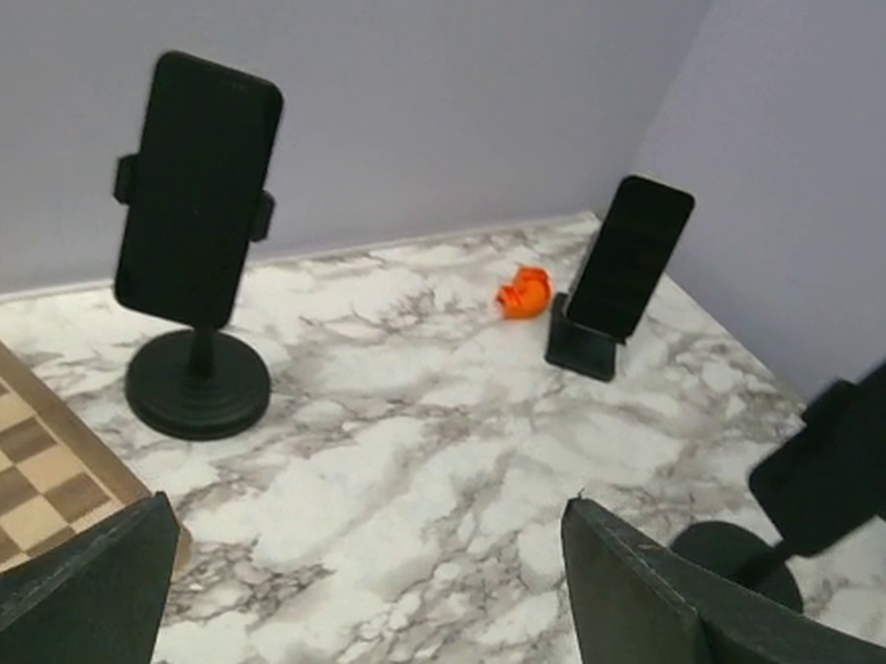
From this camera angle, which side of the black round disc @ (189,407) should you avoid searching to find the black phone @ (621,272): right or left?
Left
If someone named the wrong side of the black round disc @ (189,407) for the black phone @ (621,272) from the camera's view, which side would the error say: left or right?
Left
